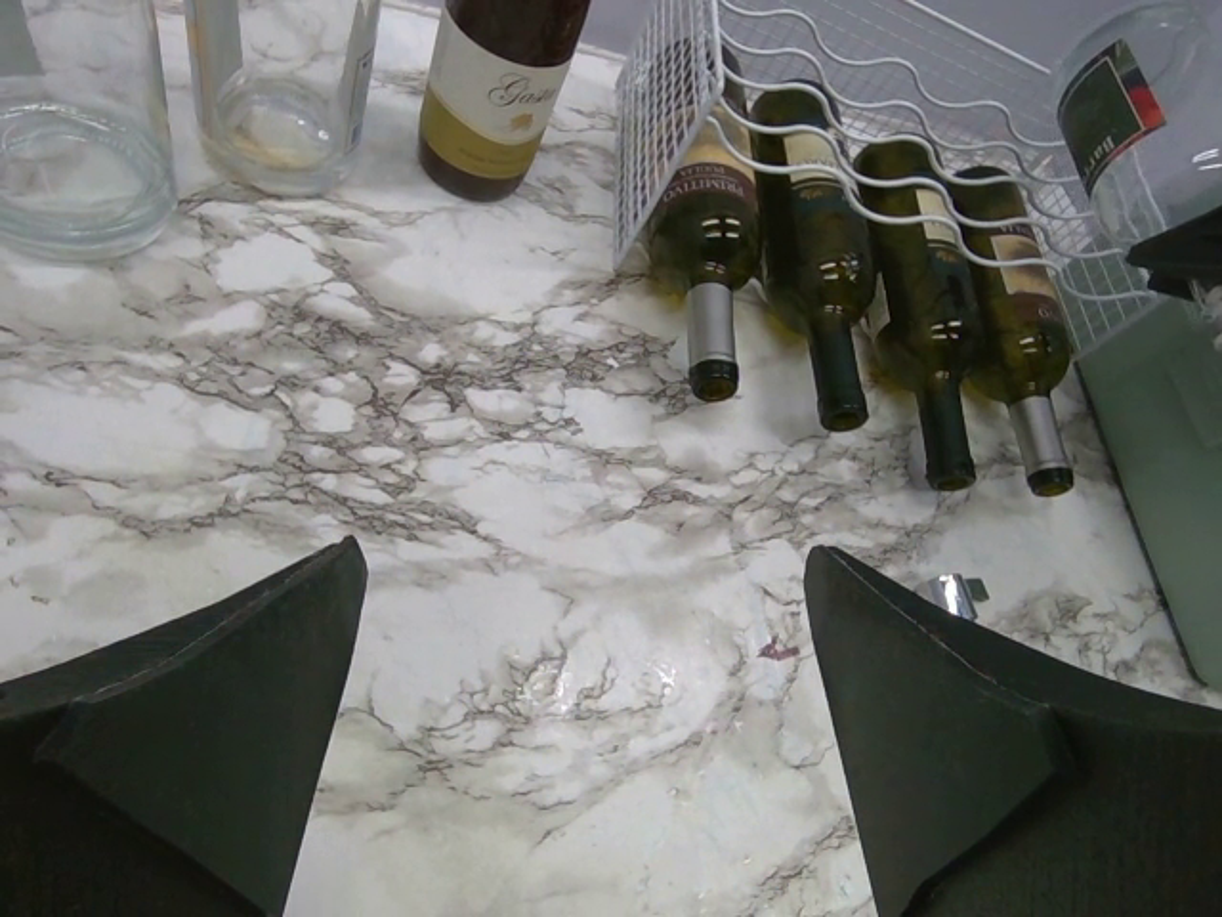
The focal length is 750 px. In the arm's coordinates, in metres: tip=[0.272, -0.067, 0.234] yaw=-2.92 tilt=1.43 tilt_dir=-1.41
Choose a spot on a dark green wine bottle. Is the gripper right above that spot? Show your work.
Dark green wine bottle: at (816, 243)
Going straight down, the gripper lands at: (412, 756)
Error right in the picture ≈ 0.207 m
Error up in the picture ≈ 0.321 m
Picture right, in the arm's axes = (cos(yaw), sin(yaw)) = (cos(-2.92), sin(-2.92)) = (-0.976, -0.220)
Picture up, in the arm's axes = (-sin(yaw), cos(yaw)) = (0.220, -0.976)
Move = error right * picture right + error up * picture up = 0.207 * (-0.976, -0.220) + 0.321 * (0.220, -0.976) = (-0.131, -0.359) m
Goal = tip + move = (0.272, -0.067) + (-0.131, -0.359) = (0.141, -0.426) m
Distance to move = sqrt((-0.131)^2 + (-0.359)^2) = 0.382 m
Lined up (within 0.02 m)? 0.382 >= 0.02, so no
